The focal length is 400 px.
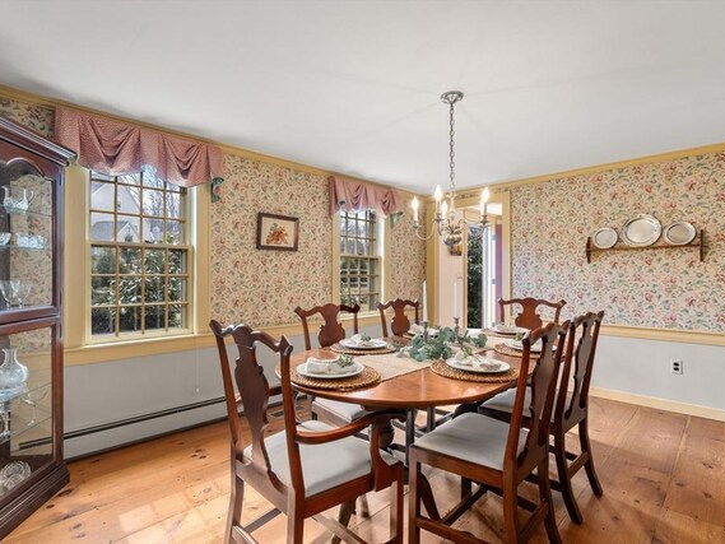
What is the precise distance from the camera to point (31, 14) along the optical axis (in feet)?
5.51

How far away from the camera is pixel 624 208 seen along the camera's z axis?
3731 mm

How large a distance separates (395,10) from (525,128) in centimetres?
166

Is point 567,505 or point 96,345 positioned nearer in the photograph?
point 567,505

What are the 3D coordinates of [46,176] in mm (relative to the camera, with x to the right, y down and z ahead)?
(-1748, -529, 2212)

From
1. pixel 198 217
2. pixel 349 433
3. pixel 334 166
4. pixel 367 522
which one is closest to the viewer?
pixel 349 433

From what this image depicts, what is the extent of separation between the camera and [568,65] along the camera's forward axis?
204 centimetres

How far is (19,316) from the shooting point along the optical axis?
2025 millimetres

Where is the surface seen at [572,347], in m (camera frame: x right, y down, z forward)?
(1.02, 0.36, 1.92)

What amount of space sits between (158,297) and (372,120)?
2104 millimetres

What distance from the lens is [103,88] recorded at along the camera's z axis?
2.32m

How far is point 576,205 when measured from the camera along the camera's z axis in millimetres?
4021

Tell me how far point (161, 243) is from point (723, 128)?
14.1 feet

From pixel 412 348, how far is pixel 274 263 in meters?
1.89

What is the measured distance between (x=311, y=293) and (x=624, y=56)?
9.89ft

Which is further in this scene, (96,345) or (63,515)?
(96,345)

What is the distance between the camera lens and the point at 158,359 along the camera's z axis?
2.97 meters

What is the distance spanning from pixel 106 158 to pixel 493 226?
507 cm

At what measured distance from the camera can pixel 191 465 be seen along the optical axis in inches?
100

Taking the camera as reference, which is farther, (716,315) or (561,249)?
(561,249)

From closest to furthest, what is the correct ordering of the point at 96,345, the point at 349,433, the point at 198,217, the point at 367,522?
1. the point at 349,433
2. the point at 367,522
3. the point at 96,345
4. the point at 198,217

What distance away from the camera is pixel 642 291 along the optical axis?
3664mm

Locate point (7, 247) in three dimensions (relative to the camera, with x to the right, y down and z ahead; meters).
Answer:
(-1.81, -0.12, 2.04)
